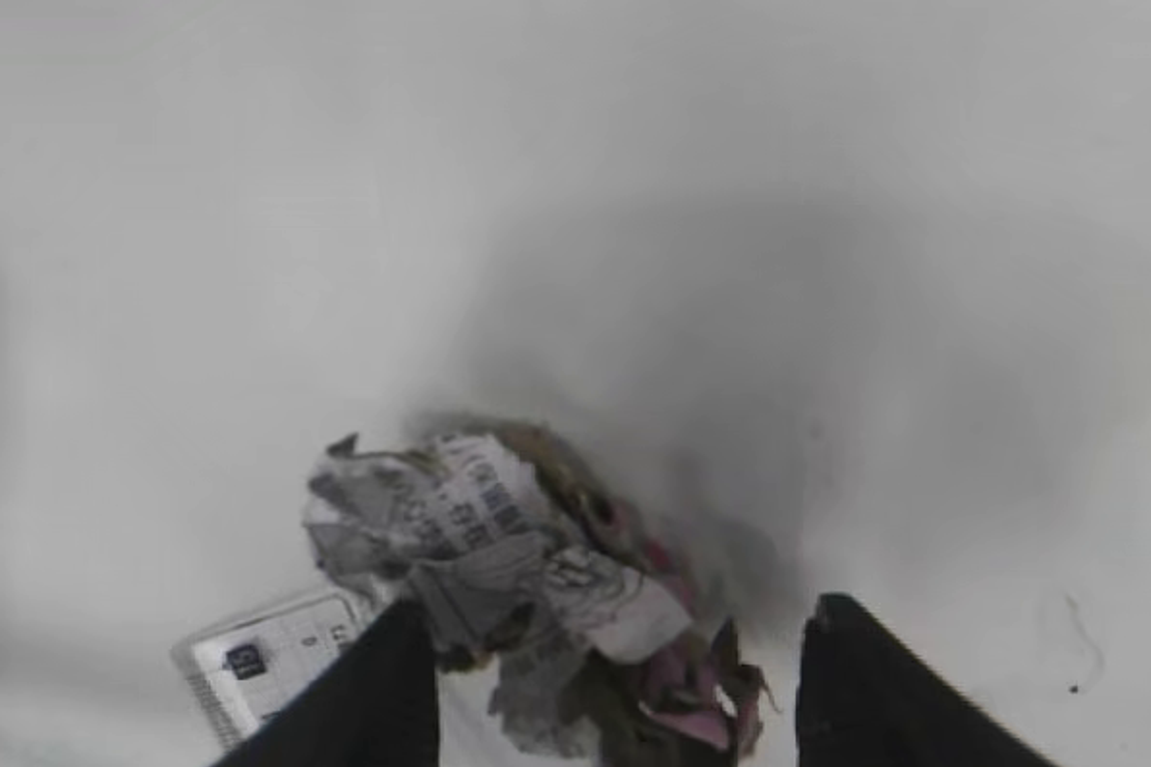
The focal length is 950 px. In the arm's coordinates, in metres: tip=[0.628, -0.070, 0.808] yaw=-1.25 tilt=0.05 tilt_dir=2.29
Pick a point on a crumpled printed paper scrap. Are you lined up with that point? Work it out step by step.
Crumpled printed paper scrap: pixel (532, 601)
Where the gripper would land: (612, 625)
Gap right in the picture ≈ -0.010 m
Gap up in the picture ≈ 0.002 m
Picture right, in the arm's axes = (cos(yaw), sin(yaw)) = (cos(-1.25), sin(-1.25)) = (0.315, -0.949)
Picture up, in the arm's axes = (-sin(yaw), cos(yaw)) = (0.949, 0.315)
Move = gap right × picture right + gap up × picture up = -0.010 × (0.315, -0.949) + 0.002 × (0.949, 0.315) = (-0.001, 0.010) m
New position = tip + move = (0.628, -0.070) + (-0.001, 0.010) = (0.627, -0.060) m
Distance to move = √((-0.001)² + 0.010²) = 0.010 m
Lined up (within 0.02 m)? 0.010 < 0.02, so yes
